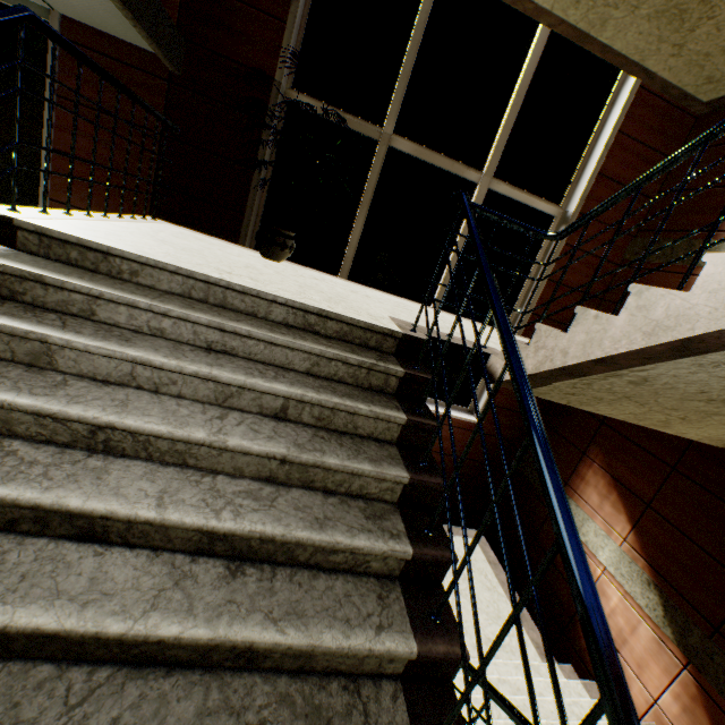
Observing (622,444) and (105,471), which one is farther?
(622,444)

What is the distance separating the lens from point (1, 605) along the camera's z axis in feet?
3.56

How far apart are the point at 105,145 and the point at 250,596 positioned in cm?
462

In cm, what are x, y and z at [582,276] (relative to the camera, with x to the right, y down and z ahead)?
(312, -121, 514)

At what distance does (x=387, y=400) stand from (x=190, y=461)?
1100 mm

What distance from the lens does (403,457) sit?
6.47ft

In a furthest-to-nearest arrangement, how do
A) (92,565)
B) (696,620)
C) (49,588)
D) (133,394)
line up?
(696,620) > (133,394) > (92,565) > (49,588)

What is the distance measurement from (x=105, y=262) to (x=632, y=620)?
576 cm

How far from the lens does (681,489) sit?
3750 millimetres

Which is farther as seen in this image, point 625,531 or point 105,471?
point 625,531

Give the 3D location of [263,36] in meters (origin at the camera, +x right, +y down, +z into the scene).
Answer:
(-1.01, -3.33, 3.71)

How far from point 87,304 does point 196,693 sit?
1.77 metres

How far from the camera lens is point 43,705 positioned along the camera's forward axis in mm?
1045

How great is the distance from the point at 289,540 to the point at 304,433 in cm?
54

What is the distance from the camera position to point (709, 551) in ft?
11.2

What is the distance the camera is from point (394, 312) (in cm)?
330

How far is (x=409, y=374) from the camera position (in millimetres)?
2244

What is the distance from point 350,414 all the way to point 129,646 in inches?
48.8

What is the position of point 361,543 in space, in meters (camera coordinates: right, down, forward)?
(0.00, 0.77, 1.54)

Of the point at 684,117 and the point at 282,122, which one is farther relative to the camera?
the point at 684,117

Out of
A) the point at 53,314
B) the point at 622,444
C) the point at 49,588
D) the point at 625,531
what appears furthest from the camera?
the point at 622,444

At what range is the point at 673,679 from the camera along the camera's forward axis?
342cm

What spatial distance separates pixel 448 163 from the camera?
4520mm
